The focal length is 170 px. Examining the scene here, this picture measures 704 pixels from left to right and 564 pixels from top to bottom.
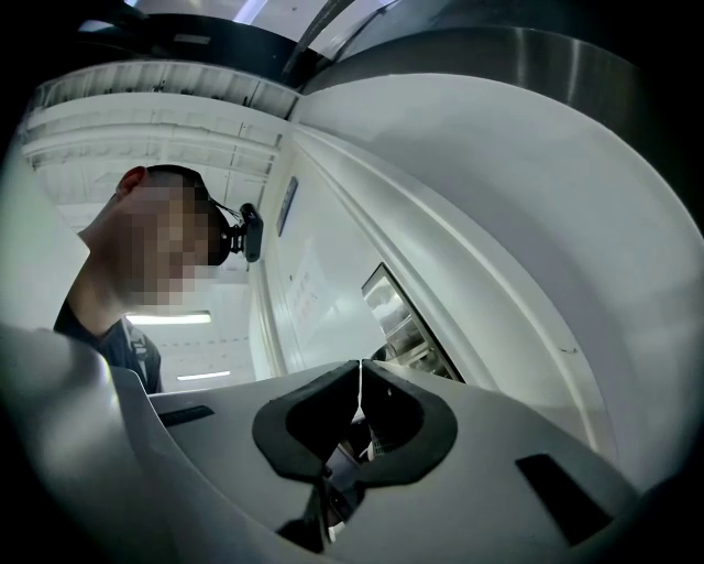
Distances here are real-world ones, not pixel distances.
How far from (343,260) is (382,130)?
0.889 feet

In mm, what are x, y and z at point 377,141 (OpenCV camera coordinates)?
(41, -252, 250)

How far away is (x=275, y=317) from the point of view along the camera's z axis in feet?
2.662

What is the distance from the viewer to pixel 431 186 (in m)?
0.184

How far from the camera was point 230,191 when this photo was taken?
1.045 m

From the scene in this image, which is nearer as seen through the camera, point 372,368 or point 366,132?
point 372,368

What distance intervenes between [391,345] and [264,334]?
2.733 feet

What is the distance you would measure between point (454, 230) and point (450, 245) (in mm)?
15

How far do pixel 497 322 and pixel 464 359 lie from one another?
5.6cm

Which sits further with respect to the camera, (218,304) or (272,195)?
(218,304)

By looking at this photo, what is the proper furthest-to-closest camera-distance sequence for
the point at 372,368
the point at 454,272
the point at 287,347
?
the point at 287,347 → the point at 454,272 → the point at 372,368

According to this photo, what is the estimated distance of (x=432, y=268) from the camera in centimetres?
17.2

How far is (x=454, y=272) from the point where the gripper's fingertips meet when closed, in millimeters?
128

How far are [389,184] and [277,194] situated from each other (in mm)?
886

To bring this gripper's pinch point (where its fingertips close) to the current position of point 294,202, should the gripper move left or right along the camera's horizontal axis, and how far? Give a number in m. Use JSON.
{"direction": "left", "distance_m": 0.253}

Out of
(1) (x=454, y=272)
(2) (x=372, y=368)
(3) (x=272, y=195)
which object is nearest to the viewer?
(2) (x=372, y=368)

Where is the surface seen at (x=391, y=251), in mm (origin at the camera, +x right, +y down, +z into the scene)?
(49, -39, 223)

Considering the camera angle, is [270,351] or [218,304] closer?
[270,351]

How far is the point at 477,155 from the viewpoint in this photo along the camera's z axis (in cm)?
13.6

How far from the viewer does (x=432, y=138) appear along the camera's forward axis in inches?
6.86

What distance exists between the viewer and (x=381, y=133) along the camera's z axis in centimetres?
24.3

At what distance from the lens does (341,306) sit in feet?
1.206

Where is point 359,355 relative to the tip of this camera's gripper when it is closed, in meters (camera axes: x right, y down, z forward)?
(0.014, 0.100, 0.213)

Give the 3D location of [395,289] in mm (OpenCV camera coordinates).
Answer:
(61, 14, 250)

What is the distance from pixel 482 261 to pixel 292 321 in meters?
0.633

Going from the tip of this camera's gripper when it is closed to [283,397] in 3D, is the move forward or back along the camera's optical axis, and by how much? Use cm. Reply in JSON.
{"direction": "back", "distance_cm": 4.9}

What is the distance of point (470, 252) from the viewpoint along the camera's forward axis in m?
0.132
